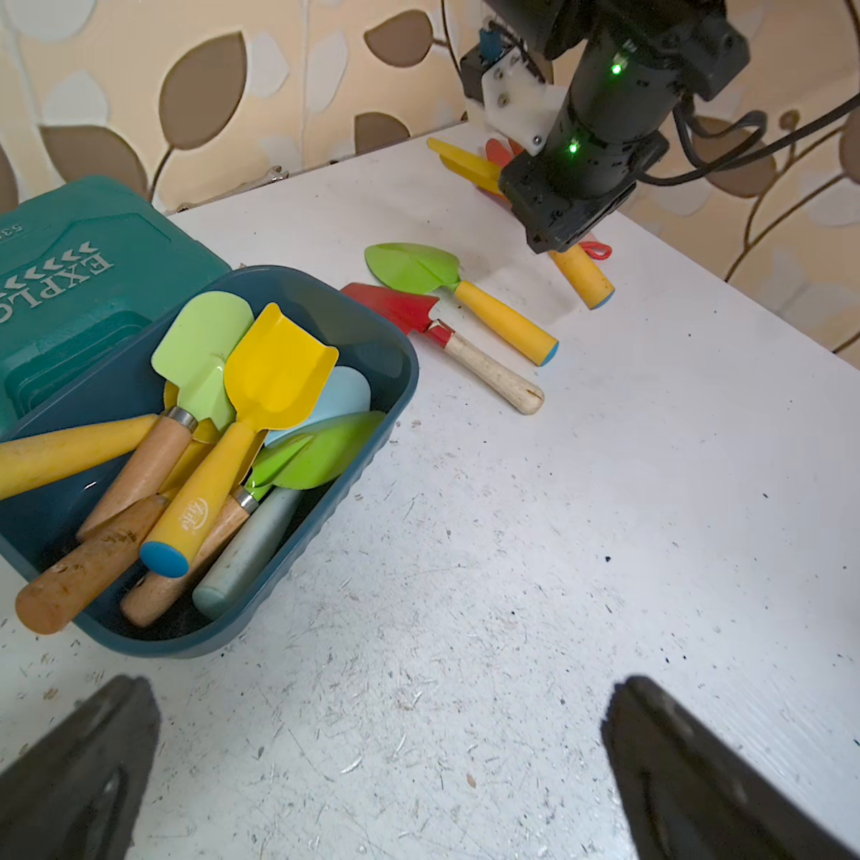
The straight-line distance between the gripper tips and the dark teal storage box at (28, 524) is 25.7 centimetres.
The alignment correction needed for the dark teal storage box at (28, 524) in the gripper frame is 19.4 centimetres left and 7.5 centimetres down.
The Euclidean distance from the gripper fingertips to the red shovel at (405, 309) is 35.4 centimetres.
